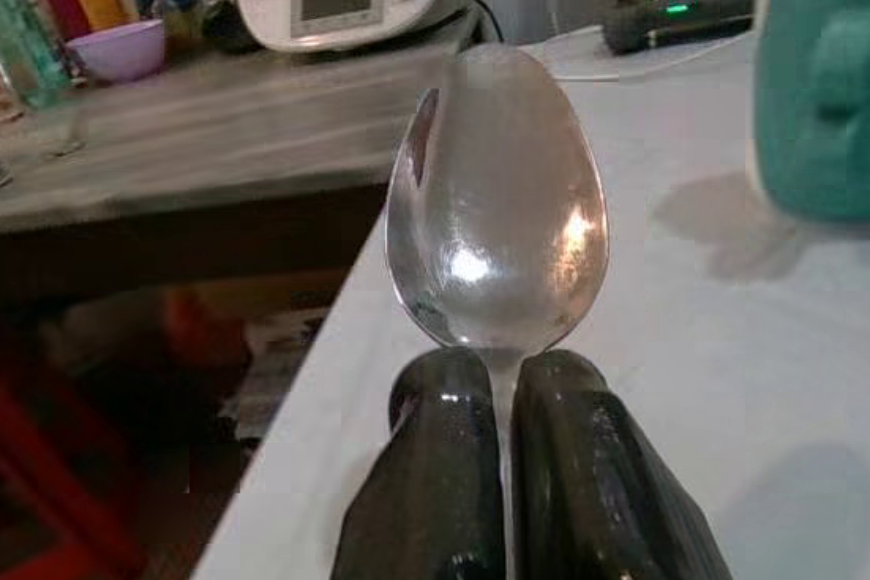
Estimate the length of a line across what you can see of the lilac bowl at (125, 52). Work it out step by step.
True size ≈ 11.5 cm
Edges: (84, 63), (164, 43)
Size in pixels = √((164 − 84)² + (63 − 43)²) = 82 px
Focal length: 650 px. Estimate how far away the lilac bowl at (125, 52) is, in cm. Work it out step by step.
Distance from the camera = focal length × true size ÷ size in pixels = 650 × 11.5 ÷ 82 = 91.2 cm
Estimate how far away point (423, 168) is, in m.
0.122
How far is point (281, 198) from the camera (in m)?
0.475
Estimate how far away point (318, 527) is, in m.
0.186
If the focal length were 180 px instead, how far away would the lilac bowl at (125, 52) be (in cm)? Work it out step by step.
Distance from the camera = focal length × true size ÷ size in pixels = 180 × 11.5 ÷ 82 = 25.2 cm
